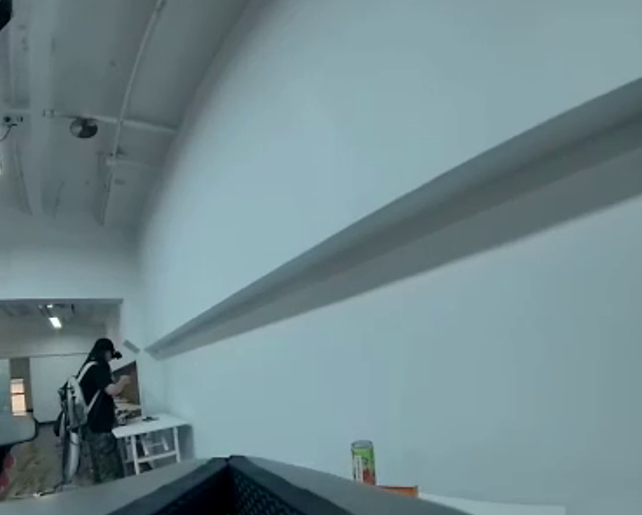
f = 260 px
[request] Calculate the distance from point (299,240) to point (182,84). Use cm. A rough figure will do.
[reply] 166 centimeters
[request] Which sits further from the lens, point (234,96) or point (182,84)?
[reply] point (182,84)
[request] Say the depth of point (211,210). Use cm. A rough figure will do.
[reply] 137 centimeters
[request] quick check: point (423,348) or point (299,240) closer to cam?
[reply] point (423,348)
[request] How far does point (334,411) lie from the point of view of this shot in cm? A rough figure will do.
[reply] 90 centimeters
[request] the depth at point (285,402) in cm? A rough figure will do.
[reply] 106 centimeters
